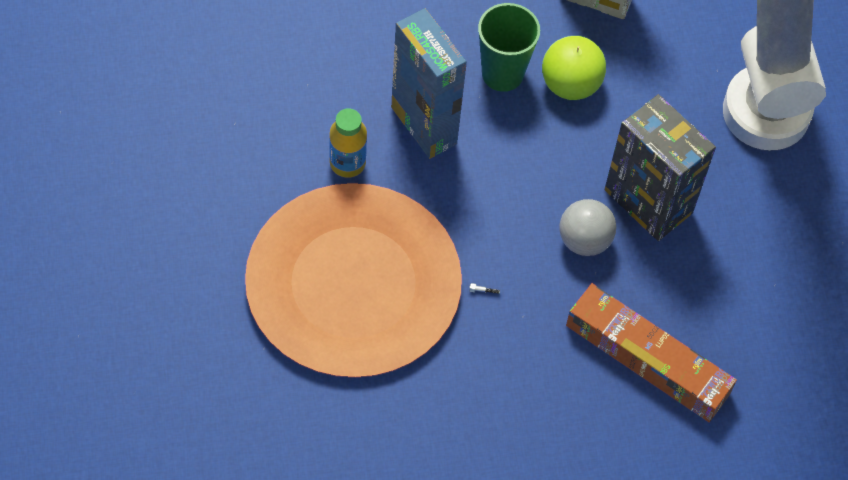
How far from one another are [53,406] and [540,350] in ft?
1.83

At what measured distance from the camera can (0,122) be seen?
2.35 metres

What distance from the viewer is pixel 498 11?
92.31 inches

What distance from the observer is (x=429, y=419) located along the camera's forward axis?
7.185ft

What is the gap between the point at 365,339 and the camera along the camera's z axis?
7.307 ft

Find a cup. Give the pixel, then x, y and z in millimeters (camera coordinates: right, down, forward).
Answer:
[506,44], at (102, -242, 2398)

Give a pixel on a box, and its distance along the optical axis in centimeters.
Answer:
(658, 167), 219.6 centimeters

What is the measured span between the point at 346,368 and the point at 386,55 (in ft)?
1.43

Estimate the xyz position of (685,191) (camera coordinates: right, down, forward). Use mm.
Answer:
(302, -56, 2234)

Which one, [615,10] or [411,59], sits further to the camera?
[615,10]

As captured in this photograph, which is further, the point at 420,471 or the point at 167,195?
the point at 167,195

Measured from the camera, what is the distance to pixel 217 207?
2.31m

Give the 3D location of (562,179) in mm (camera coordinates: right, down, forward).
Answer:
(168, -73, 2344)

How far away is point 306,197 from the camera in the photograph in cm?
230.0

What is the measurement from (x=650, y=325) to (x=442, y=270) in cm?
25.1

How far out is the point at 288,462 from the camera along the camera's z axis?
215.8cm

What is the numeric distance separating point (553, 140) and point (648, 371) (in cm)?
33.2

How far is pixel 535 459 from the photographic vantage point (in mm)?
2173

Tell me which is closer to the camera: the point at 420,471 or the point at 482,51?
the point at 420,471
